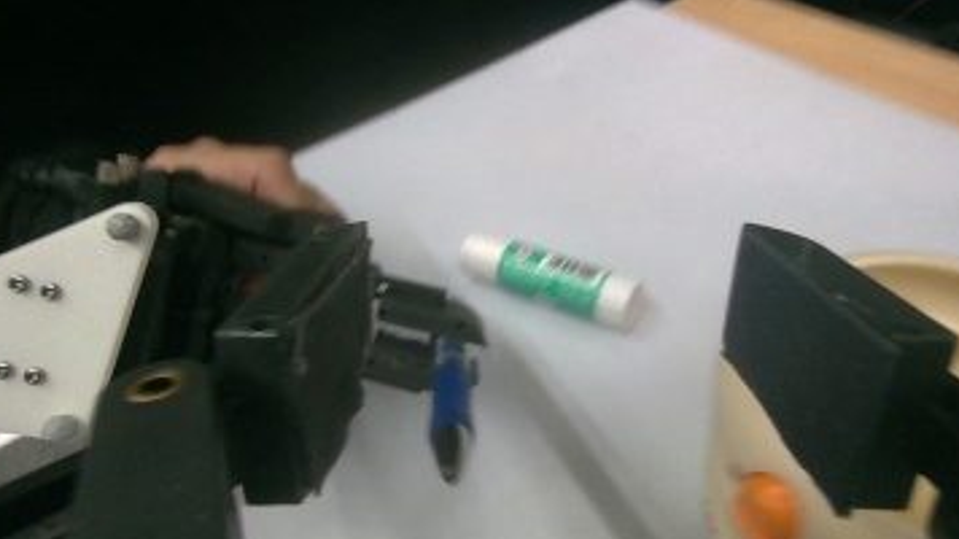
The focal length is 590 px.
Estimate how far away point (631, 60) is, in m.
0.459
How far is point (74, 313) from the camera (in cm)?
15.0
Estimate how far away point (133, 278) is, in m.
0.155
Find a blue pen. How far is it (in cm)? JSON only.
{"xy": [451, 421], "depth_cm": 19.1}
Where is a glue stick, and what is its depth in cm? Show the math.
Pixel: (567, 281)
Endpoints: (461, 248), (637, 307)
Size in pixels = sqrt((637 - 461)**2 + (307 - 248)**2) = 186 px
Real size ~ 9.8 cm
Distance = focal length * real size / size in pixels = 590 * 9.8 / 186 = 31.1 cm
